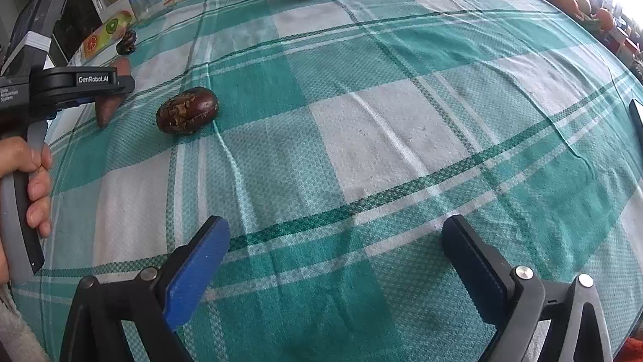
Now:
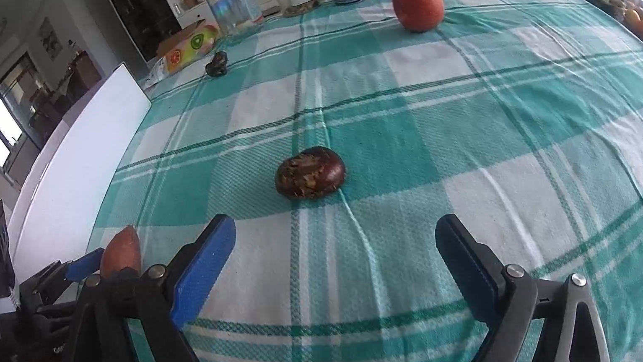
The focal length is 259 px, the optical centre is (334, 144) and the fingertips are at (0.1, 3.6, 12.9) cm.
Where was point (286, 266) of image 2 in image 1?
[163, 197]
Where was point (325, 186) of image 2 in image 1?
[196, 115]
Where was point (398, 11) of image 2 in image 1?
out of view
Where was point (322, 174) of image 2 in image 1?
[192, 103]
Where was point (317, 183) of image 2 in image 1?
[188, 111]
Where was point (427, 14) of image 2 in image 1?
out of view
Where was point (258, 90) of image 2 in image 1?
[158, 59]
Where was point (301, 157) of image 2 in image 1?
[179, 95]
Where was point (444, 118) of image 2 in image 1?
[318, 58]
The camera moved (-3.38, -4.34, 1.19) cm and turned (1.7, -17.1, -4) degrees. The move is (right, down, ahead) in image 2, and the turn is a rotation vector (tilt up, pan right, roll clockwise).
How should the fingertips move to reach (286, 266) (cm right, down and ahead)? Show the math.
In image 1: (163, 197)
Lens distortion: too large to triangulate
Depth: about 14.2 cm
Right of the camera: about -2.9 cm
Down from the camera: about 7.4 cm
Offset = (right, down, depth) - fingertips = (-2.9, 7.4, 14.2) - (0.1, 3.6, 12.9) = (-3.0, 3.8, 1.3) cm
Would closing now pinch that exact spot? no
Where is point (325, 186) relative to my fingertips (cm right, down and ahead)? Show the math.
In image 1: (196, 115)
Lens distortion: noticeable, but triangulation still works here
With the camera's turn undone = (196, 115) rotated by (-1.7, 17.1, 4) degrees = (286, 119)
Parallax in y = 119 - 186 = -67 px
Pixels from centre = 119 - 144 = -25 px
Depth = (focal length * move down - pixels from centre * move ahead) / parallax = (259 * (-4.34) - (-25) * 1.19) / (-67) = (-1124.06 - (-29.75)) / (-67) = -1094.31 / (-67) = 16.3 cm
Right of the camera = (x - centre x) * depth / focal length = (325 - 334) * 16.3 / 259 = -0.6 cm
Down from the camera = (y - centre y) * depth / focal length = (186 - 144) * 16.3 / 259 = 2.6 cm
Offset = (right, down, depth) - fingertips = (-0.6, 2.6, 16.3) - (0.1, 3.6, 12.9) = (-0.7, -1.0, 3.4) cm
Would closing now pinch that exact spot? no
